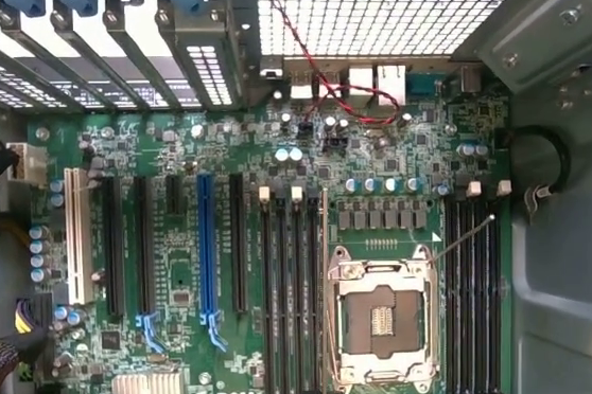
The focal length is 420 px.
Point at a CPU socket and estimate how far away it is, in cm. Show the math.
Location: (382, 301)
Opposite edges: (382, 261), (383, 383)
Size in pixels = sqrt((383 - 382)**2 + (383 - 261)**2) = 122 px
True size ~ 8.4 cm
Distance = focal length * true size / size in pixels = 420 * 8.4 / 122 = 28.9 cm
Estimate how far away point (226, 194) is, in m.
0.282
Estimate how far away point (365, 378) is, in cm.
28.6
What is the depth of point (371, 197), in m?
0.286
